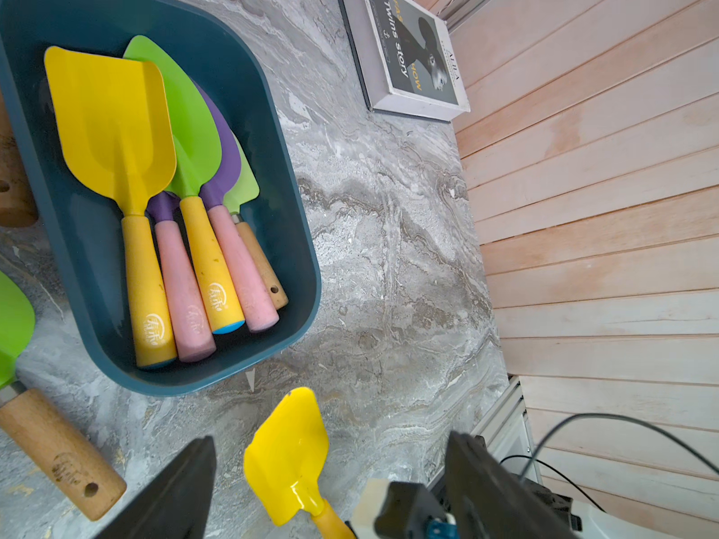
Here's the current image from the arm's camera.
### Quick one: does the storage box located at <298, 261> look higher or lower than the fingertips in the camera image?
Higher.

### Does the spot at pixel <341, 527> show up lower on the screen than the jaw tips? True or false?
True.

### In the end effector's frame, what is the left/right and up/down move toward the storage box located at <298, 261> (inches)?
Left 1.1 in, then down 0.9 in.

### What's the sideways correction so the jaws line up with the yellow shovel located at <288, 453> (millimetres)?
Left 33 mm.

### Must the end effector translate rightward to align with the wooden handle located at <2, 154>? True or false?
False.

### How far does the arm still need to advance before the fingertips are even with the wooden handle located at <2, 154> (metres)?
0.124 m.

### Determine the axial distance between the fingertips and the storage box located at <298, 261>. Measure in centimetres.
18.0 cm.

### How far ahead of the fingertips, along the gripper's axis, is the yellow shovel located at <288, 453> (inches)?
3.5 in.

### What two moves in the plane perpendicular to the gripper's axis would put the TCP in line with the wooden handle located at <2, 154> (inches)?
Left 7.5 in, then up 2.7 in.

